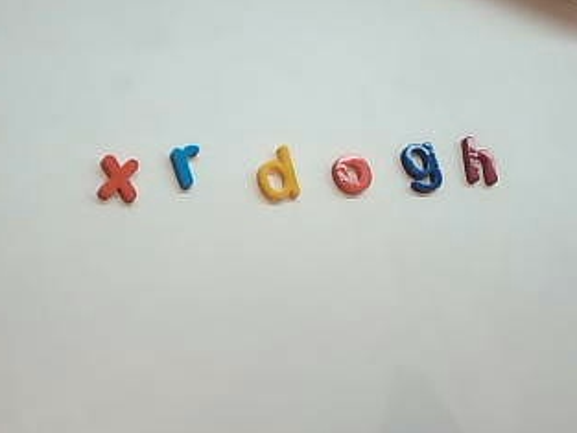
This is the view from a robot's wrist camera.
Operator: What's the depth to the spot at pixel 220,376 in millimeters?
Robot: 437 mm
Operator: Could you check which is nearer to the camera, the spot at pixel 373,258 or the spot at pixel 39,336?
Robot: the spot at pixel 39,336
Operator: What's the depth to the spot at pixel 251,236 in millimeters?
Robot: 471 mm
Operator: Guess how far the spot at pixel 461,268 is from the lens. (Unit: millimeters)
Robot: 517 mm
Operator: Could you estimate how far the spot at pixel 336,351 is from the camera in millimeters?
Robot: 466 mm
